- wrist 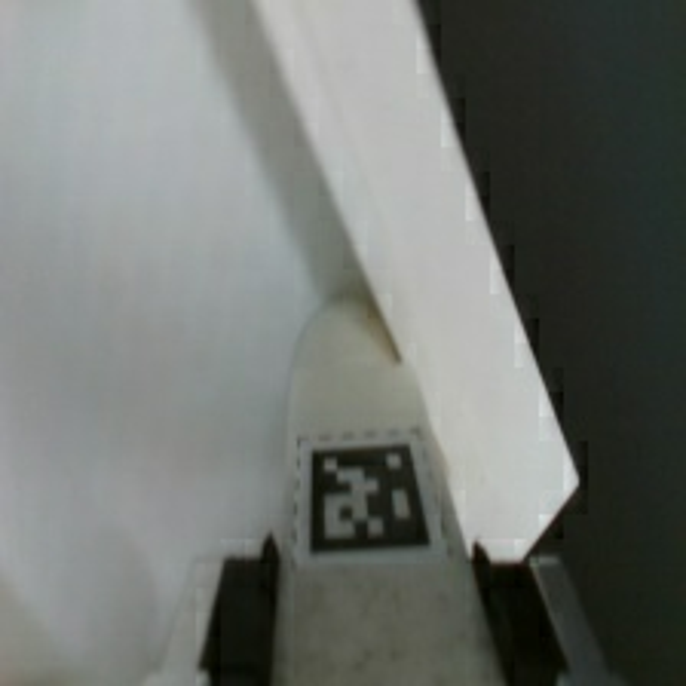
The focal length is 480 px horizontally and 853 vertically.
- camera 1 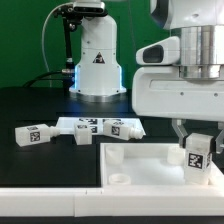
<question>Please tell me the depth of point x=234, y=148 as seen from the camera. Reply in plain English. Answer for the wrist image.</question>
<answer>The camera is separated from point x=234, y=148 by 0.133 m.</answer>
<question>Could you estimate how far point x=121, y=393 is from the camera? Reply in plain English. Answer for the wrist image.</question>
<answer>The depth at point x=121, y=393 is 0.143 m.</answer>
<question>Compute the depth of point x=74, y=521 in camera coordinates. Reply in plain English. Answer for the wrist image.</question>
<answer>The distance from the camera to point x=74, y=521 is 0.150 m.</answer>
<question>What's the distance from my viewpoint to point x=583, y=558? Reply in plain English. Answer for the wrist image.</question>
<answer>Looking through the camera, point x=583, y=558 is about 0.177 m away.</answer>
